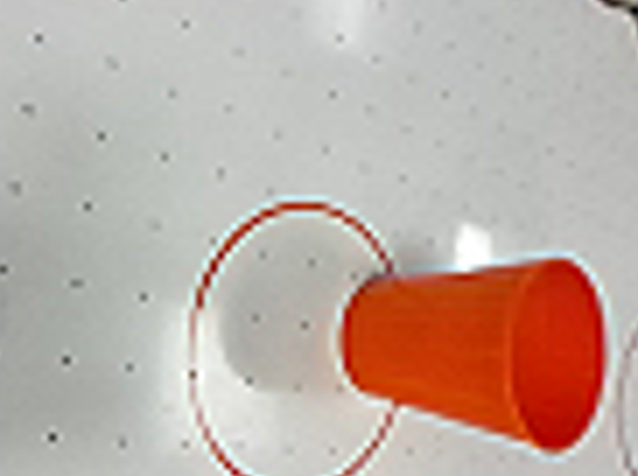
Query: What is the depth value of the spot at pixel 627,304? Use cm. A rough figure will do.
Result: 46
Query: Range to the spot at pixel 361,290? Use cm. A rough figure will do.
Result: 29
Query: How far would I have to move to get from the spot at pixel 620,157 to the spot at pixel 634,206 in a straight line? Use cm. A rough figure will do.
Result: 4
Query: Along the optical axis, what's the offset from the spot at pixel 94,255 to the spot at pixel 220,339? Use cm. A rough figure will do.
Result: 3
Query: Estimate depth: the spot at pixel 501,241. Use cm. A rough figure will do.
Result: 37
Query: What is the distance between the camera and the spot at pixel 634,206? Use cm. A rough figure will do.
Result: 48
